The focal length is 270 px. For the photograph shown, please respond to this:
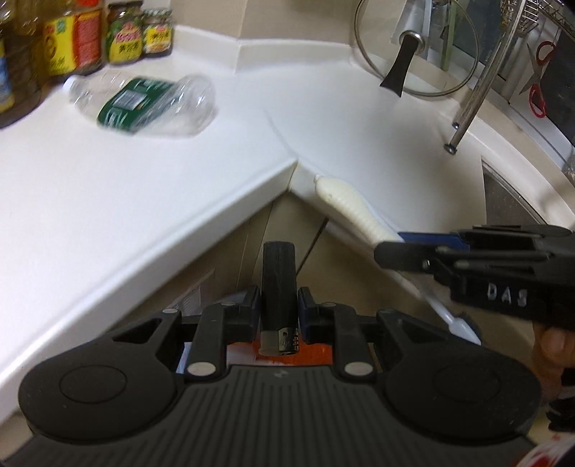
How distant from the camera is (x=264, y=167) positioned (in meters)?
0.24

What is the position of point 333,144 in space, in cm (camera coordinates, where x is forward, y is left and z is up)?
(29.4, -6.1, 9.5)

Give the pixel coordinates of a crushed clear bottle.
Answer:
(147, 102)

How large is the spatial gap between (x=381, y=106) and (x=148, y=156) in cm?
41.8

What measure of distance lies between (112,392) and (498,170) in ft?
2.49

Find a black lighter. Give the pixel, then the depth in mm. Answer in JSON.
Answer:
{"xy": [279, 284], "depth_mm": 151}

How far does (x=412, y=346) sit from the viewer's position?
2.57 inches

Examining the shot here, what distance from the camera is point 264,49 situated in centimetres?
38.3

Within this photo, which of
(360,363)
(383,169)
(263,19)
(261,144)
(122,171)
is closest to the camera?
(360,363)

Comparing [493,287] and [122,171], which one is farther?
[122,171]

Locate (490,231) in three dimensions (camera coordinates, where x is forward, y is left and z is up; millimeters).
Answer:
(142, -144, -3)

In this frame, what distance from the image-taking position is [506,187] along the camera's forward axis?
18.82 inches

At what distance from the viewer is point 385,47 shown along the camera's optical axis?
22.87 inches

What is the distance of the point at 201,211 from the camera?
0.19 m

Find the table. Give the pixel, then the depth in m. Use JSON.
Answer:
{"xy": [126, 194], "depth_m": 0.185}

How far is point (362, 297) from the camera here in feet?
1.12

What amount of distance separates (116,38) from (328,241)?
0.47m

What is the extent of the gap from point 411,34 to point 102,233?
668 mm

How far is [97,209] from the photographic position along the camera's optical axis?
170 millimetres

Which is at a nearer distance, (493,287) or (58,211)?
(493,287)

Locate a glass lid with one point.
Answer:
[417, 47]
